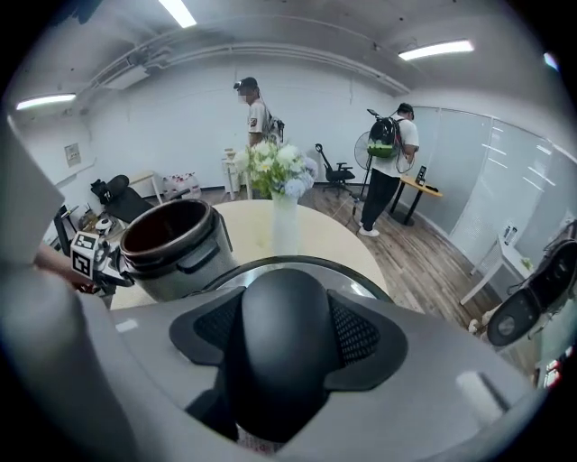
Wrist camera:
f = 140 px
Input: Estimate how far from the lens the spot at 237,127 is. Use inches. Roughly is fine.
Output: roughly 91 in
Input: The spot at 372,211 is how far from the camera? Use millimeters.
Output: roughly 1610 mm
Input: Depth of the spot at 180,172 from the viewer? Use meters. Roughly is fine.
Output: roughly 2.54 m
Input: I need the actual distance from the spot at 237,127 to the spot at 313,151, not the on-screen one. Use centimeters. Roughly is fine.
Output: roughly 171 cm
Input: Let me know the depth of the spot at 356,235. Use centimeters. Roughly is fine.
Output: roughly 180 cm
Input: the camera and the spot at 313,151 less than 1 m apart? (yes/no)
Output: no
